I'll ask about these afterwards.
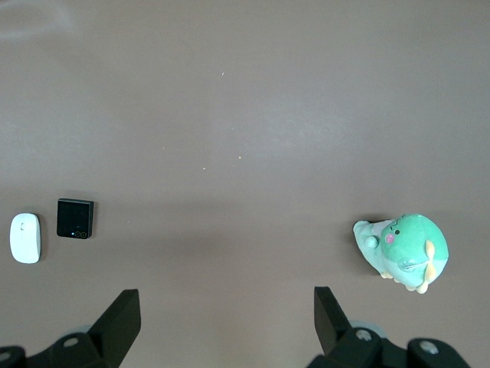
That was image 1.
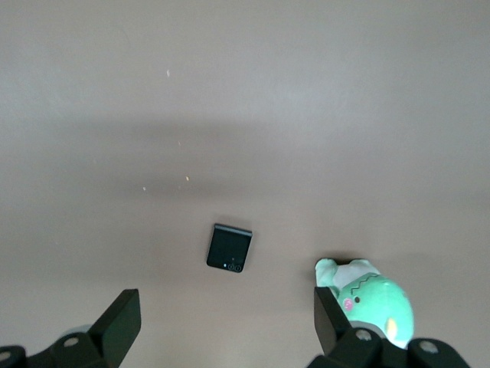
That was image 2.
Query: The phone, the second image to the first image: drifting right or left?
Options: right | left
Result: left
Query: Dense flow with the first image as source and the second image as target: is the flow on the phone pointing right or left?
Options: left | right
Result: right
